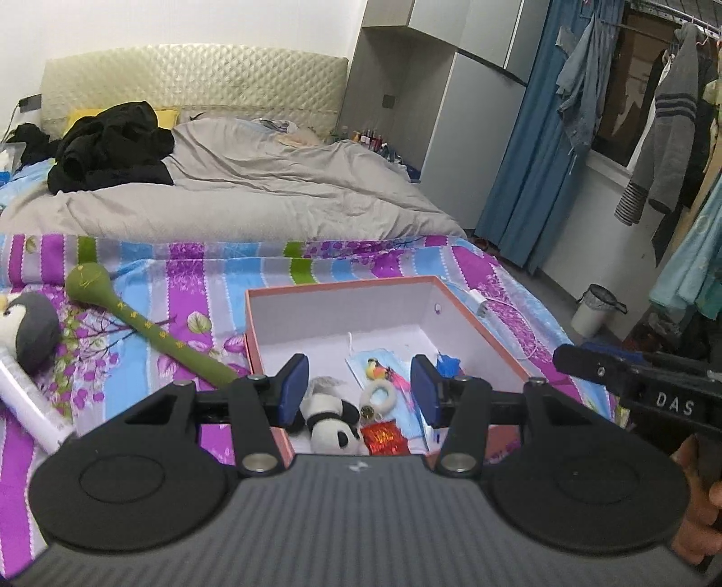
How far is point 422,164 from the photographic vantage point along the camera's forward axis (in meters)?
2.03

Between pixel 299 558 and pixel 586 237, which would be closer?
pixel 299 558

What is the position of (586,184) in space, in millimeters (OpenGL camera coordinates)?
(1587, 689, -1909)

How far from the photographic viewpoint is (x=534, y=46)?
1730 mm

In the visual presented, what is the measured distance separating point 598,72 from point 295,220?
1.44m

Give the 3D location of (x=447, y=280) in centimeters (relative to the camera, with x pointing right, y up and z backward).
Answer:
(21.9, 0.7, -83.4)

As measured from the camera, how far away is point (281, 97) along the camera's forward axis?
1771mm

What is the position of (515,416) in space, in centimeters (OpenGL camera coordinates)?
(4.6, -4.0, -8.7)

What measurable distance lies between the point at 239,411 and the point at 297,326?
0.50m

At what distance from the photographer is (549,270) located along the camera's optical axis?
2315 millimetres

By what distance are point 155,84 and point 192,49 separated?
28.2 cm

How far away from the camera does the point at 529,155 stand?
2144 millimetres

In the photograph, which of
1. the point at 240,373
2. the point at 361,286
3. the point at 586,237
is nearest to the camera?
the point at 240,373

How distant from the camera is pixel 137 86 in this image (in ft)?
4.39

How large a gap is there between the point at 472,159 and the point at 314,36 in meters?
1.36

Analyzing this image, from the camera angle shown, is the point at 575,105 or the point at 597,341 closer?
the point at 575,105

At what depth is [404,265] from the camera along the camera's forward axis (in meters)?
0.84

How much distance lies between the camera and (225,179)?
96.1 cm

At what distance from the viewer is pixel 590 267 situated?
6.530 ft

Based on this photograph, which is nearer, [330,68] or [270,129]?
[270,129]

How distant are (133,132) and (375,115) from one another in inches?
66.73

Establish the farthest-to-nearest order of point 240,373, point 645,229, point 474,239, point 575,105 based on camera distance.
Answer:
point 474,239
point 645,229
point 575,105
point 240,373

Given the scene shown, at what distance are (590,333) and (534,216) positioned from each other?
924 millimetres
